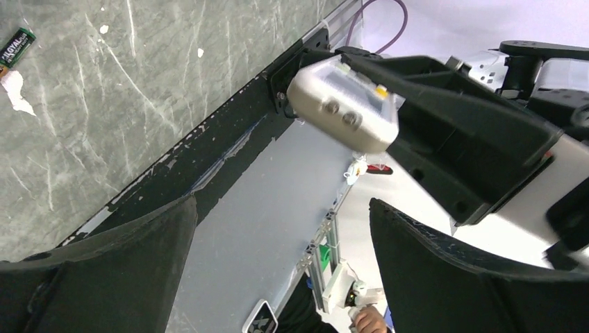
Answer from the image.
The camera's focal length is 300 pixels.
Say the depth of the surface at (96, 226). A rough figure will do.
Its depth is about 29 cm.
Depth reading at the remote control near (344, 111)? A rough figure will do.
Approximately 12 cm.
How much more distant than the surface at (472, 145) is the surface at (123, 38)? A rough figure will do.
Close to 8 cm.
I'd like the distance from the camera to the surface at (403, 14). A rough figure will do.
66 cm.
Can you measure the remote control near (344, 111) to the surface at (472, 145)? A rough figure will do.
About 12 cm apart.
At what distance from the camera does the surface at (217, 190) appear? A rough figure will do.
It's about 42 cm away.
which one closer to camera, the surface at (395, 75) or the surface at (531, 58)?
Should be the surface at (395, 75).
